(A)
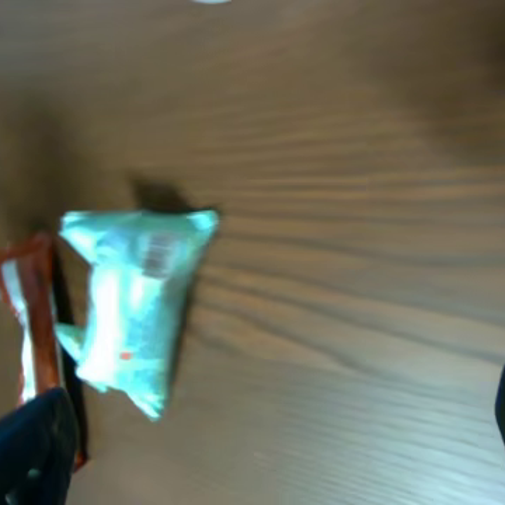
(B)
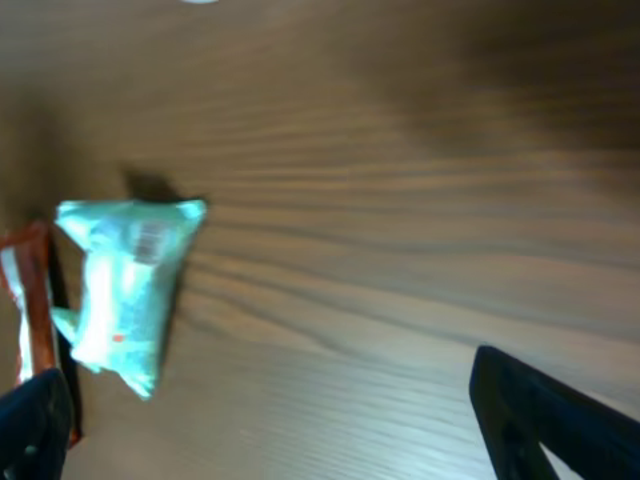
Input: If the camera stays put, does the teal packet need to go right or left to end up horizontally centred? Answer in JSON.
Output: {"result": "right"}
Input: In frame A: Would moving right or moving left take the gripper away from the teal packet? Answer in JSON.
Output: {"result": "right"}
